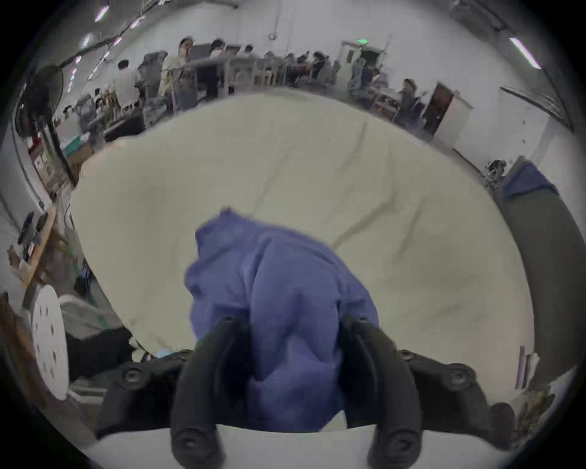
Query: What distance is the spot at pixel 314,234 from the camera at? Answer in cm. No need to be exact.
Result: 25 centimeters
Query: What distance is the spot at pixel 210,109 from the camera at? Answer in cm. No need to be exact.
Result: 56 centimeters
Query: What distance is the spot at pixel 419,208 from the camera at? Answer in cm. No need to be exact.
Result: 35 centimeters
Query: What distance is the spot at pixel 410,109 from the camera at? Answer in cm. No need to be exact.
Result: 266 centimeters
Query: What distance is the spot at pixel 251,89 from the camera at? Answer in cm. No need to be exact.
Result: 323 centimeters
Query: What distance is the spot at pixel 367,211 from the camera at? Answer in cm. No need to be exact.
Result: 30 centimeters
